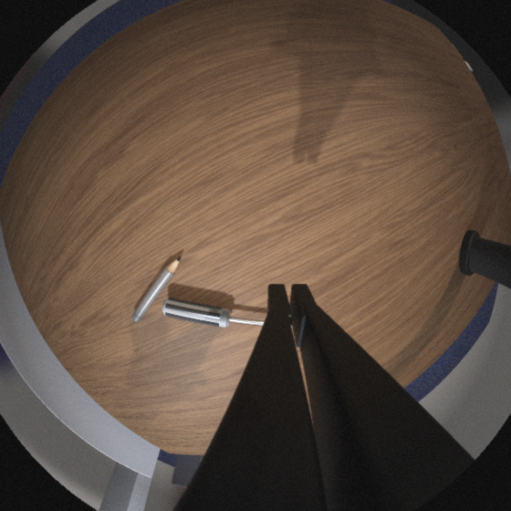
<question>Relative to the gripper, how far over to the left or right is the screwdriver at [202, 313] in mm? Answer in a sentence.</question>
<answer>Lining my fingers up with the screwdriver at [202, 313] takes a sideways move of 71 millimeters left.</answer>
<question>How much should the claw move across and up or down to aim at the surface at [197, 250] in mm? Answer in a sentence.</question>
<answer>Getting the TCP in line with the surface at [197, 250] takes 76 millimeters left and 0 millimeters up.</answer>
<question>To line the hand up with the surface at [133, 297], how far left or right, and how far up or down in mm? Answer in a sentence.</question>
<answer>To face the surface at [133, 297] head-on, the hand should translate 164 millimeters left and 54 millimeters down.</answer>
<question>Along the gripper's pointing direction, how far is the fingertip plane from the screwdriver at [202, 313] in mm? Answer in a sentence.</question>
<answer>The screwdriver at [202, 313] lies ahead of the gripper tips, along the gripper axis, by 62 millimeters.</answer>
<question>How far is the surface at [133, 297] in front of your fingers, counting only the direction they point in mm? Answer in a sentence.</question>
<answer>Counting only the direction the gripper points, the surface at [133, 297] is ahead of the jaw tips by 75 millimeters.</answer>
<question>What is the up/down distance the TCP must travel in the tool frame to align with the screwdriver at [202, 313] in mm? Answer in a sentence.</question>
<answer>In the tool frame, the screwdriver at [202, 313]'s up/down displacement from the approach line is 57 millimeters down.</answer>
